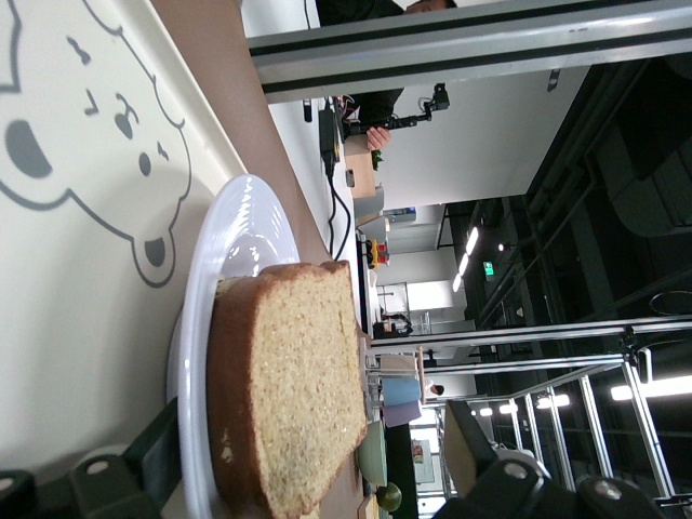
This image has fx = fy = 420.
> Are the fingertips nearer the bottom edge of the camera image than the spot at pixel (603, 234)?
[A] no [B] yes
[B]
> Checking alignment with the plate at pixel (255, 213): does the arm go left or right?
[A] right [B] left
[B]
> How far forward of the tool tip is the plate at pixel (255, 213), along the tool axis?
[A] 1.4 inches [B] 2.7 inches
[B]
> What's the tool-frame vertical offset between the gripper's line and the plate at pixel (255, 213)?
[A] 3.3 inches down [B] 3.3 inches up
[B]
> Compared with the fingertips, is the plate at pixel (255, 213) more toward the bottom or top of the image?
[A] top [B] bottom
[A]
